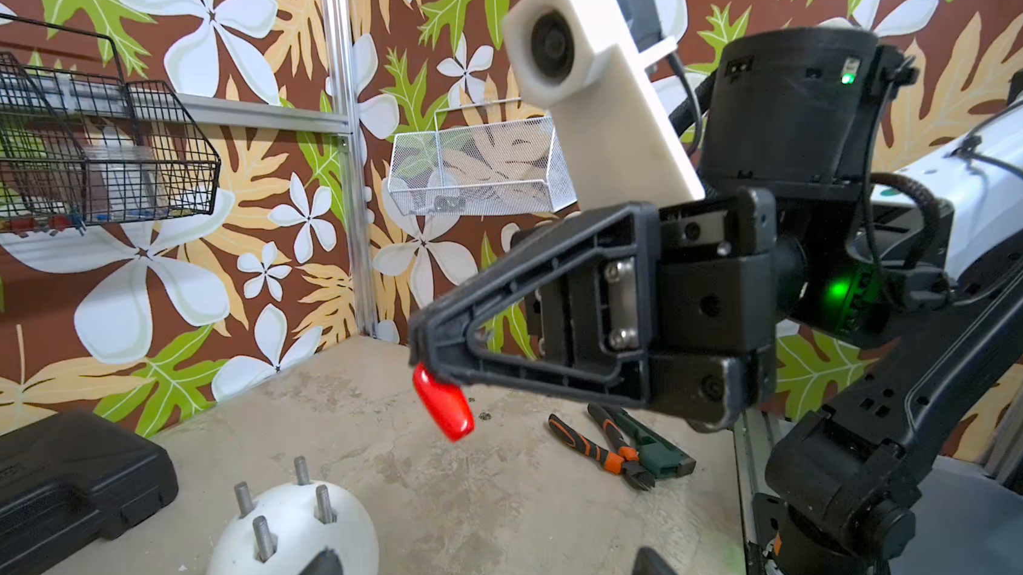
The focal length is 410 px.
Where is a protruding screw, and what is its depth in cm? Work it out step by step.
Location: (266, 547)
Edges: (260, 515), (267, 559)
Size in pixels = √((267 − 260)² + (559 − 515)²) = 45 px
Physical size ≈ 2.7 cm
Distance from the camera = focal length × physical size ÷ size in pixels = 410 × 2.7 ÷ 45 = 24.6 cm
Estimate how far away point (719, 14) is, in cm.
48.7
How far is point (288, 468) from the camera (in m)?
0.497
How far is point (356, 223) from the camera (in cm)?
84.3
